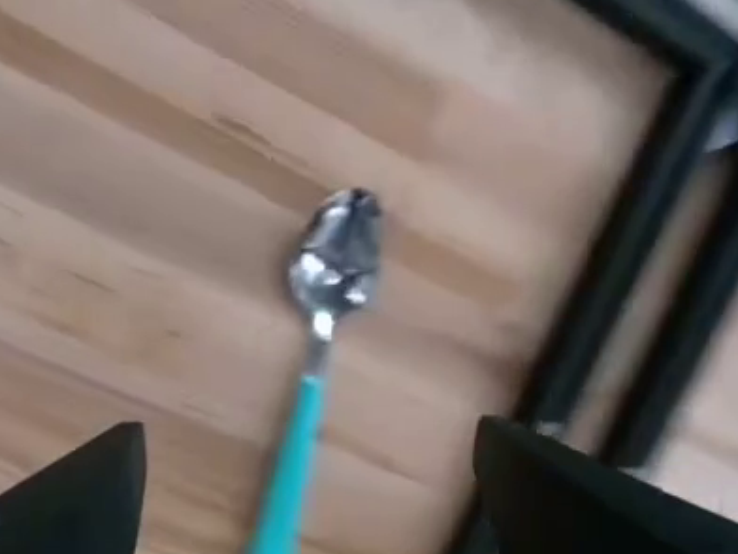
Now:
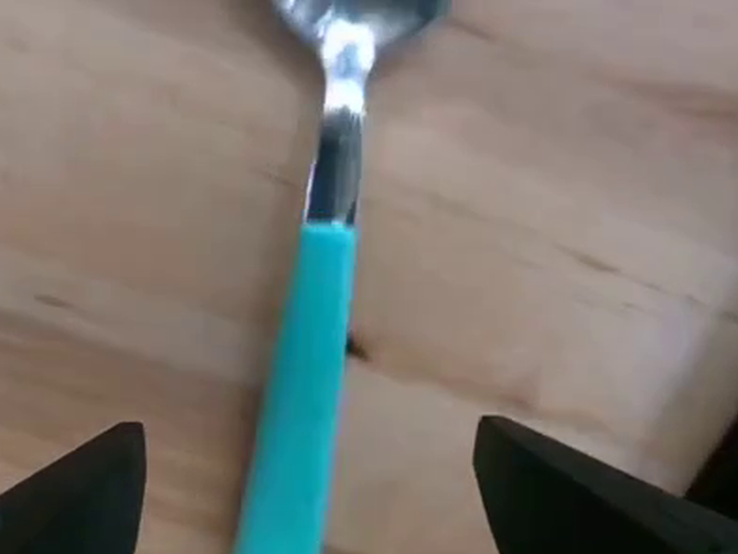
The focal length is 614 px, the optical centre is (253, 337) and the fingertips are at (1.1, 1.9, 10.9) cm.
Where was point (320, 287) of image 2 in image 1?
[308, 406]
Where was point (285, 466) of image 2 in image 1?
[285, 485]
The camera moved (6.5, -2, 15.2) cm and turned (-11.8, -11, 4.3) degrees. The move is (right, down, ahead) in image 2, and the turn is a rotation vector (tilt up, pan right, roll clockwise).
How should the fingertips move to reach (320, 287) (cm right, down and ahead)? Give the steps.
In image 1: (308, 406)
Lens distortion: small
Corrected for the turn = (308, 406) rotated by (11.8, 11, -4.3) degrees = (431, 270)
Shift in x = 431 - 320 = 111 px
Pixels from centre = 431 - 253 = 178 px
Depth = (focal length · move right - pixels from centre · move ahead) / shift = (614 · 6.5 - 178 · 15.2) / 111 = (3991 - 2705.6) / 111 = 1285.4 / 111 = 11.6 cm
Right of the camera = (x - centre x) · depth / focal length = (320 - 253) · 11.6 / 614 = 1.3 cm
Down from the camera = (y - centre y) · depth / focal length = (287 - 337) · 11.6 / 614 = -0.9 cm
From the fingertips = (right, down, depth) - fingertips = (1.3, -0.9, 11.6) - (1.1, 1.9, 10.9) = (0.2, -2.8, 0.7) cm
Would closing now pinch that exact spot? no
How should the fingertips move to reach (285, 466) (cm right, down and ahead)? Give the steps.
In image 1: (285, 485)
Lens distortion: small
Corrected for the turn = (285, 485) rotated by (11.8, 11, -4.3) degrees = (410, 351)
Shift in x = 410 - 285 = 125 px
Pixels from centre = 410 - 253 = 157 px
Depth = (focal length · move right - pixels from centre · move ahead) / shift = (614 · 6.5 - 157 · 15.2) / 125 = (3991 - 2386.4) / 125 = 1604.6 / 125 = 12.8 cm
Right of the camera = (x - centre x) · depth / focal length = (285 - 253) · 12.8 / 614 = 0.7 cm
Down from the camera = (y - centre y) · depth / focal length = (466 - 337) · 12.8 / 614 = 2.7 cm
From the fingertips = (right, down, depth) - fingertips = (0.7, 2.7, 12.8) - (1.1, 1.9, 10.9) = (-0.4, 0.8, 1.9) cm
Would closing now pinch that exact spot? maybe
